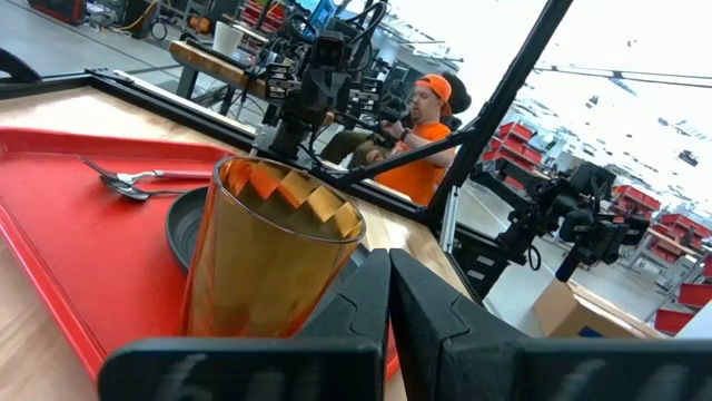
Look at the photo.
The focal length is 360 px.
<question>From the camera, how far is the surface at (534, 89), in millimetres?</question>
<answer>About 4358 millimetres</answer>
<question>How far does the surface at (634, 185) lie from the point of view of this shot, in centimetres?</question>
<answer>About 404.8 centimetres</answer>
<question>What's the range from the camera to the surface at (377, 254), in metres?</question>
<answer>About 0.101 metres</answer>
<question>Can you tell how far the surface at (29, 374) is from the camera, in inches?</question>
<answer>About 8.5 inches</answer>
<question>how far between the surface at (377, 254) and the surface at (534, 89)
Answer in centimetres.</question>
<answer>About 496.4 centimetres</answer>
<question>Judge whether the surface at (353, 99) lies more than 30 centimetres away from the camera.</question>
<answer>Yep</answer>
